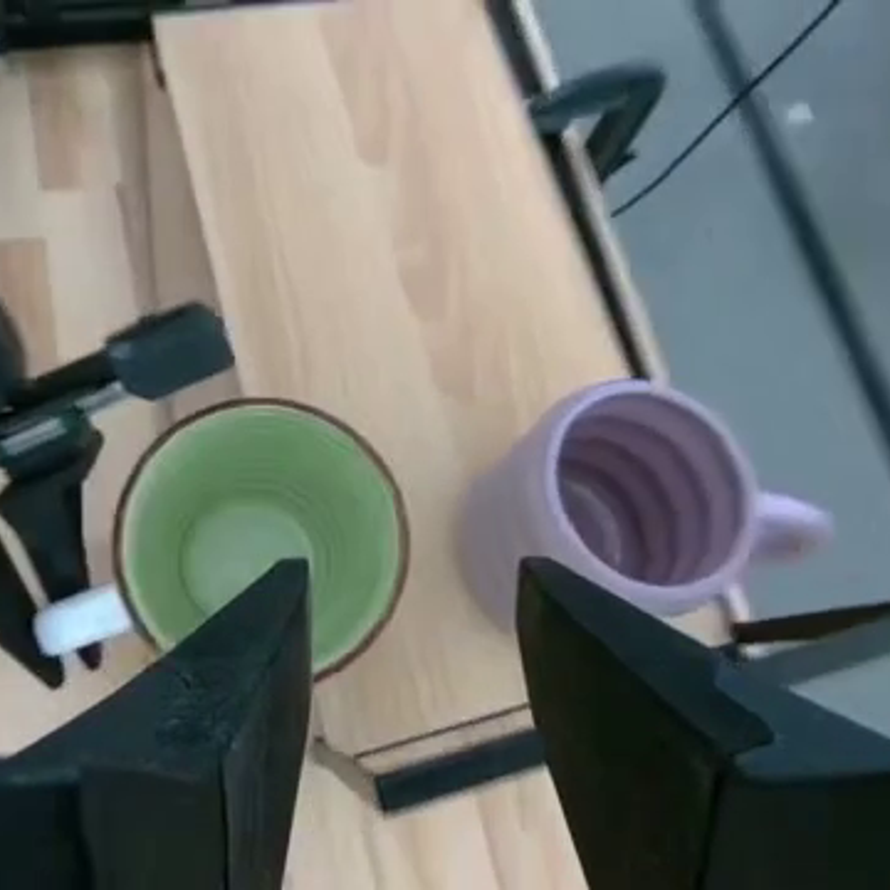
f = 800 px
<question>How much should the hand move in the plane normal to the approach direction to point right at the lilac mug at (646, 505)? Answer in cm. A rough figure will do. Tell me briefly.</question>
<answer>Move the gripper 11 cm right and 8 cm down.</answer>
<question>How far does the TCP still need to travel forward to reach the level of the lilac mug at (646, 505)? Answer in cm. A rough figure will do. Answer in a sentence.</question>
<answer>Depth-wise, along the approach, the lilac mug at (646, 505) lies in front of the fingers by 20 cm.</answer>
